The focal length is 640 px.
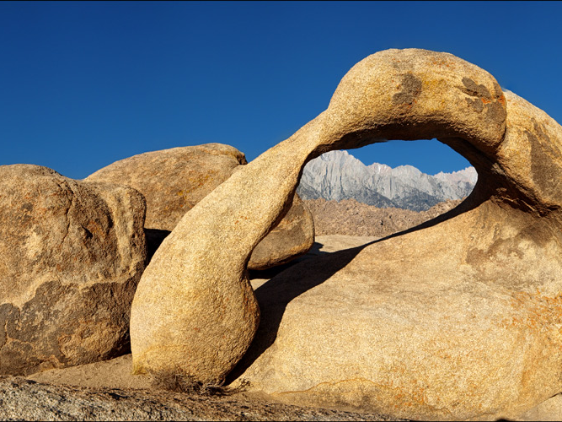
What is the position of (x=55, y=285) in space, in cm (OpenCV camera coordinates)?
(-243, 84, 788)

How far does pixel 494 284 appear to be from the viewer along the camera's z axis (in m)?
7.81

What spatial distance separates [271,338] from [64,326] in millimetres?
2352

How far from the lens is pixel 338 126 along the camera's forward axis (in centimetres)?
670

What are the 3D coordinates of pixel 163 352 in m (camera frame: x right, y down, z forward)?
(-1.10, 1.41, 6.78)

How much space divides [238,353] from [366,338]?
135cm

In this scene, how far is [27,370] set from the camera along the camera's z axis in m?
8.04

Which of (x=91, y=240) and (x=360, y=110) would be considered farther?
(x=91, y=240)

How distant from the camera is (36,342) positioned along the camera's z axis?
25.9 feet

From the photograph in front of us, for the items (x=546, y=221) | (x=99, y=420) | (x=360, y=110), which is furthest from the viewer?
(x=546, y=221)

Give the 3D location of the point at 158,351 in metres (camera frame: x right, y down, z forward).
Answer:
(-1.15, 1.40, 6.79)

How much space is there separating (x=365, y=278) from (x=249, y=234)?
2.30 meters

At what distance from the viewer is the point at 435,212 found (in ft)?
141

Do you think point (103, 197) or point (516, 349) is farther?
point (103, 197)

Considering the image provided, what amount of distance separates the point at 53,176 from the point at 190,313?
2.95 meters

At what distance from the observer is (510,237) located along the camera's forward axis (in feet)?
27.1

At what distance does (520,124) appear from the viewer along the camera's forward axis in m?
7.33

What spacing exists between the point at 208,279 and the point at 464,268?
3.53m

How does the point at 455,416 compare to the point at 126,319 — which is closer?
the point at 455,416

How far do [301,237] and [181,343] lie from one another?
4.09 meters

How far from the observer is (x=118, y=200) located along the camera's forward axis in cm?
855

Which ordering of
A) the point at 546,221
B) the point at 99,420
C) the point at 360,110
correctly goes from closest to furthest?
1. the point at 99,420
2. the point at 360,110
3. the point at 546,221

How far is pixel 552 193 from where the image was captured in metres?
7.56
